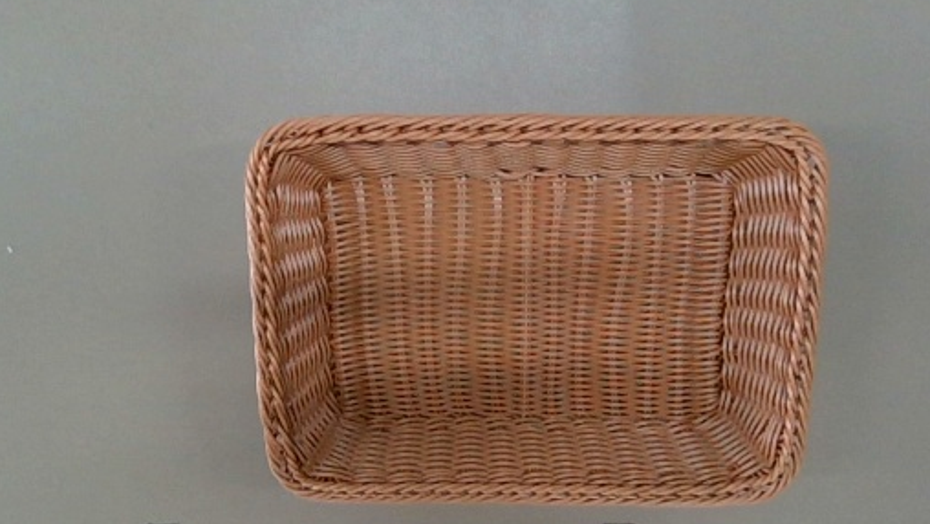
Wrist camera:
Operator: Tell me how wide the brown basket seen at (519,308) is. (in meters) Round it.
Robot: Approximately 0.24 m.
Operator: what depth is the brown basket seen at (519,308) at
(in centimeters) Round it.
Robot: 49 cm or so.
